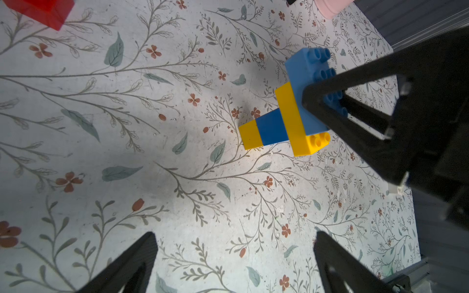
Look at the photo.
If we only count the gripper's forward direction, how far is the blue block near [271, 126] from the fingertips?
(a) 66 mm
(b) 105 mm
(c) 42 mm
(b)
Looking at the gripper, is the blue block near [271, 126] off to its left or its right?
(a) right
(b) left
(a)
Robot, how far up or down in your own frame do you need to shift to line up with the blue block near [271, 126]?
(a) 26 mm up
(b) 26 mm down
(a)
